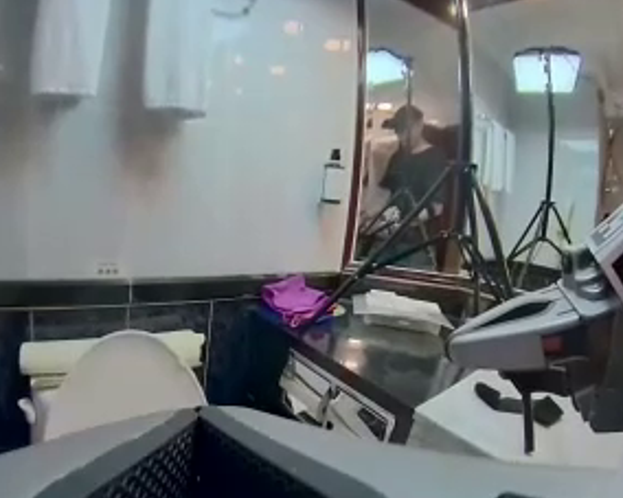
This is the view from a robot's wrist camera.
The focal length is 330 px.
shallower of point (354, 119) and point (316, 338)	point (316, 338)
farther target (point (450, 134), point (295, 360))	point (450, 134)
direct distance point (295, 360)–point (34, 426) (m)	0.61
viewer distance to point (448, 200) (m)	1.13
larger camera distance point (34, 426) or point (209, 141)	point (209, 141)
